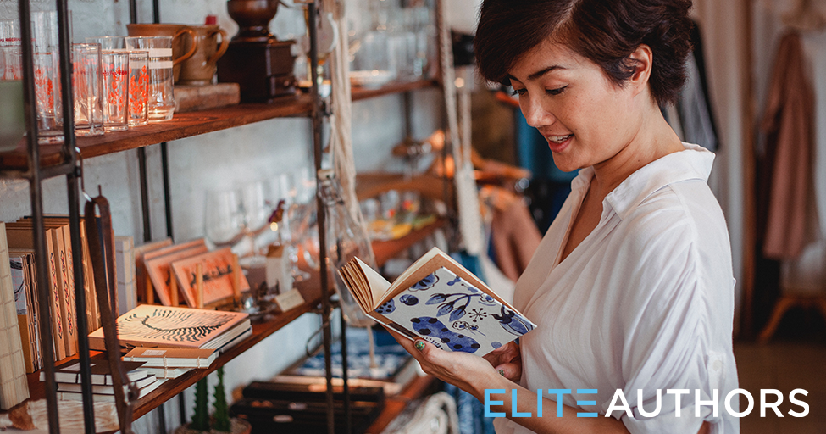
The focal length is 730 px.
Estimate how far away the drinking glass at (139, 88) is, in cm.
124.2
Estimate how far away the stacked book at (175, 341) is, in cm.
134.0
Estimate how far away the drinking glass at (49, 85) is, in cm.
103.8
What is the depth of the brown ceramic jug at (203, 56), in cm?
154.8
